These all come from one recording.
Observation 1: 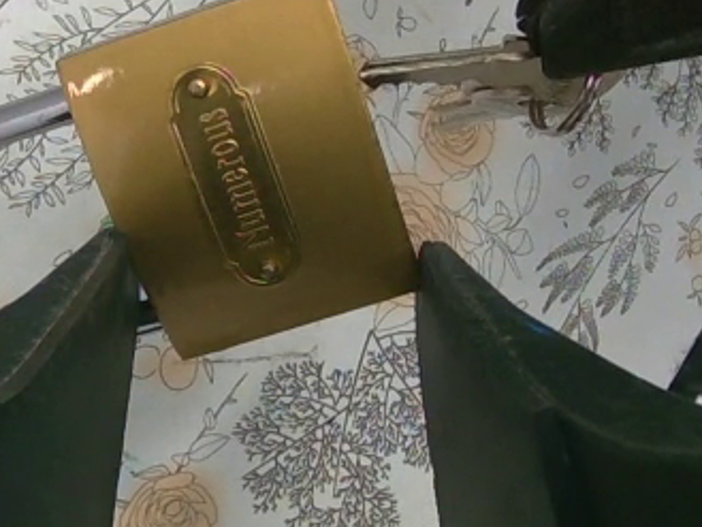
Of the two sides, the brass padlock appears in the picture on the left.
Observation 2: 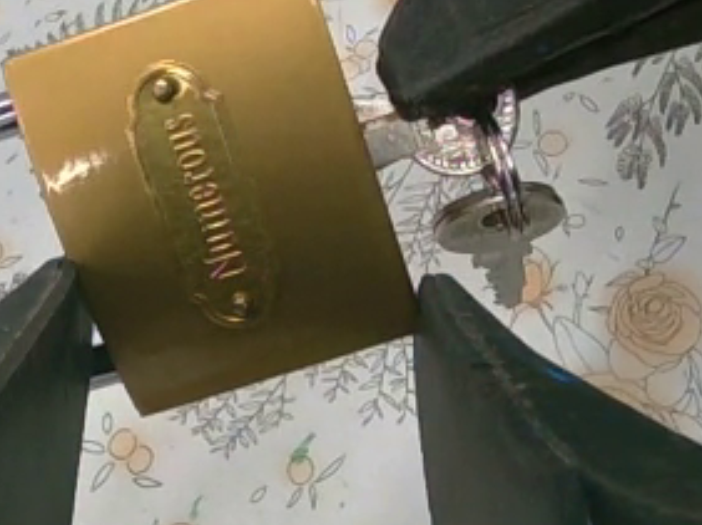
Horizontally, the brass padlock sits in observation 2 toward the left.
